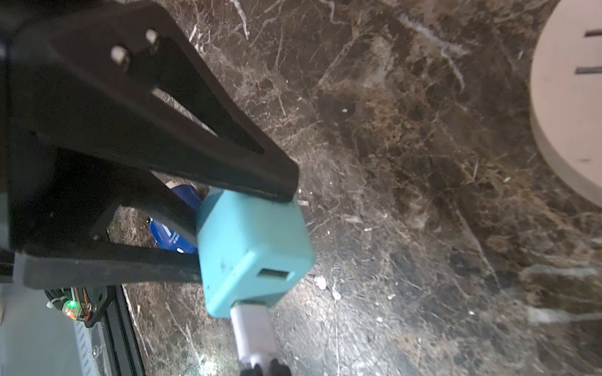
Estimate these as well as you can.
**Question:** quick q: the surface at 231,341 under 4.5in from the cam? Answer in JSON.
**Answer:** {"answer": false}

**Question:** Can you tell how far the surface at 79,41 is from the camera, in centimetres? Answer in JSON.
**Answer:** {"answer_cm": 7.1}

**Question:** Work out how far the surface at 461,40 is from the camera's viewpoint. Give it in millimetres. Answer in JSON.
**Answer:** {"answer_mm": 182}

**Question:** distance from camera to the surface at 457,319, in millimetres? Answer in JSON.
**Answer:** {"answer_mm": 161}

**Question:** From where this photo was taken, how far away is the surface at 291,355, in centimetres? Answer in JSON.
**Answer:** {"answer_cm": 20.8}

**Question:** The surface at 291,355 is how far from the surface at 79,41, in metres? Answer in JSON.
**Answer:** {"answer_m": 0.199}

